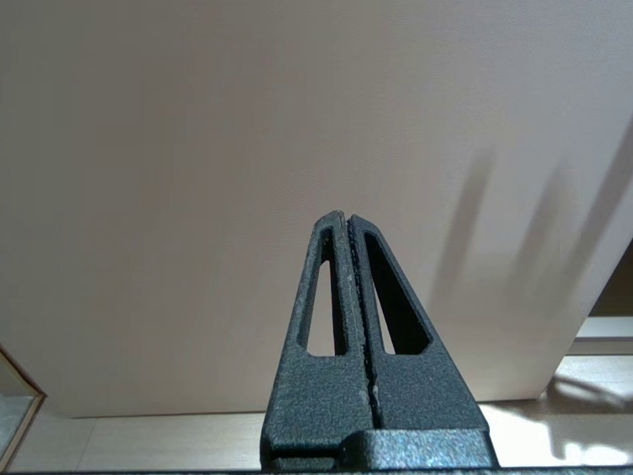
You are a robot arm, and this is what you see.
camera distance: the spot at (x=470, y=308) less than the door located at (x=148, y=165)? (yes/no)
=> No.
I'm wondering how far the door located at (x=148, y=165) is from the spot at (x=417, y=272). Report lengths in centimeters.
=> Straight line: 37.1 centimeters.
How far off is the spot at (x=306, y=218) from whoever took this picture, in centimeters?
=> About 53.0 centimeters from the camera.
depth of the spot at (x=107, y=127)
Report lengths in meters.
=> 0.446 meters from the camera.
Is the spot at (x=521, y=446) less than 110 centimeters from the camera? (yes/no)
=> Yes.
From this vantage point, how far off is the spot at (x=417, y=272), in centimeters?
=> 59.5 centimeters or so.
